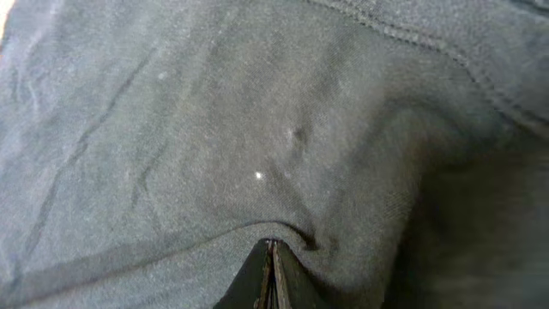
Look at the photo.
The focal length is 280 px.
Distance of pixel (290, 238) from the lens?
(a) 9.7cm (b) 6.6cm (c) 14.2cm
(a)
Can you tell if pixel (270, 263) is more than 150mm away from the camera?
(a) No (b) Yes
(a)
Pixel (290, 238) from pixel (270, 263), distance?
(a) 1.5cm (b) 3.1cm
(a)
